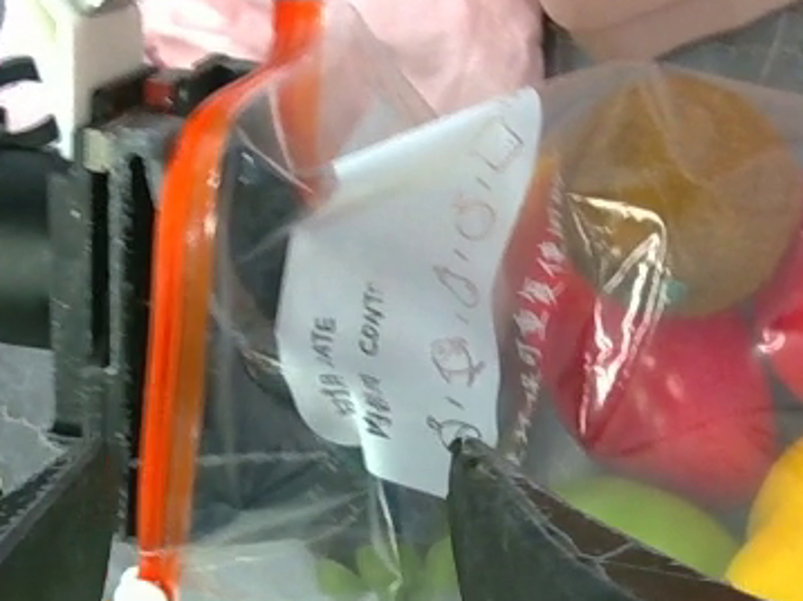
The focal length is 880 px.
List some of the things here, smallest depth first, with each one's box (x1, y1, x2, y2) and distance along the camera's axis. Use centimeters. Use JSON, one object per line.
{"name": "red toy fruit", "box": [543, 276, 778, 505], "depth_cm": 20.5}
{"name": "green toy fruit", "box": [554, 475, 740, 579], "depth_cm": 21.0}

